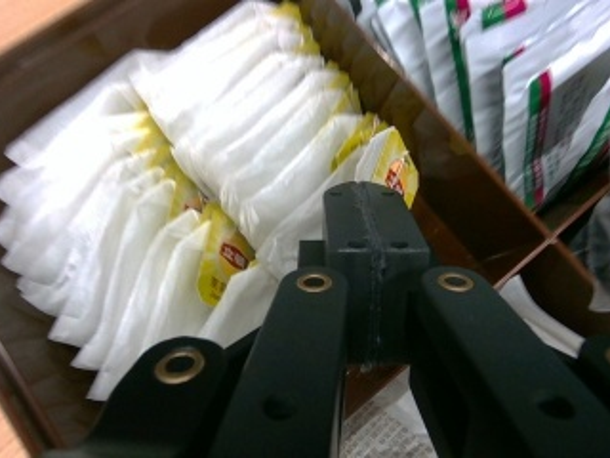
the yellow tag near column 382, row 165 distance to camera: 12.8 cm
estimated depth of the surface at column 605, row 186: 10.6 cm
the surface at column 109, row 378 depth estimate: 11.5 cm
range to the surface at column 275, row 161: 12.7 cm
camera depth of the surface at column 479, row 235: 13.1 cm
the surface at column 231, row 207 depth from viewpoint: 12.7 cm
